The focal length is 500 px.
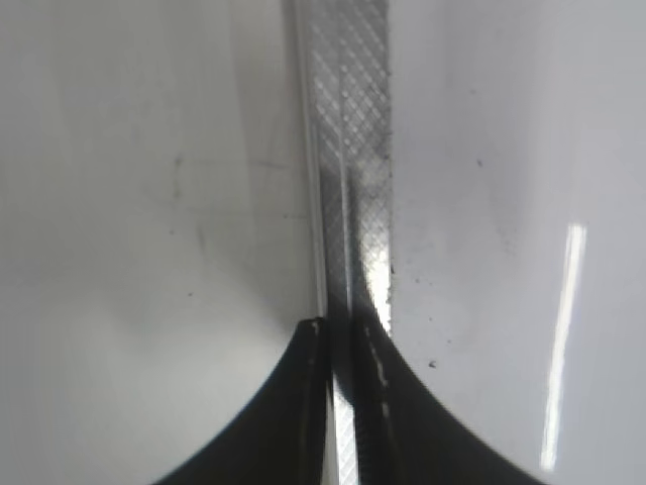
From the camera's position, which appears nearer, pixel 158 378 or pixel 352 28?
pixel 352 28

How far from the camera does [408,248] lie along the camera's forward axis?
116mm

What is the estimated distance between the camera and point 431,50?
0.339 ft

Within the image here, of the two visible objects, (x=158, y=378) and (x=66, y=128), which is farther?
(x=158, y=378)

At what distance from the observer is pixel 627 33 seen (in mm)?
111

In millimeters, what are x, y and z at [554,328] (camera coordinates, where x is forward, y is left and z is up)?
(135, -62, -28)

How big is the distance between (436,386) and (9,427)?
107 mm

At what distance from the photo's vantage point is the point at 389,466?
65 millimetres

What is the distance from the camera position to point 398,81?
102 millimetres

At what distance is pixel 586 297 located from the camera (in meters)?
0.133

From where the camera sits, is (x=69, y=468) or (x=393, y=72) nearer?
(x=393, y=72)

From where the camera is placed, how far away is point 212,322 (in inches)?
4.71

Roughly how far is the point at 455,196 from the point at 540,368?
0.059 meters

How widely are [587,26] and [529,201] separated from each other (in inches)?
1.57

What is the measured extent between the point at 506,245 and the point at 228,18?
8.2 cm

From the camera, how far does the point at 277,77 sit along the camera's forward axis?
0.101 m

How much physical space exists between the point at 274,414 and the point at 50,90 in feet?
0.244

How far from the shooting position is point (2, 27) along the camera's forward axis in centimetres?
9.3

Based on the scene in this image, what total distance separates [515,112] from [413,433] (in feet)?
0.244

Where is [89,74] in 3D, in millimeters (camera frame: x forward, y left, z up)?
(98, 46, 30)

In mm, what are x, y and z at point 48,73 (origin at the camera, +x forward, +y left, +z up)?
(96, 53, 29)
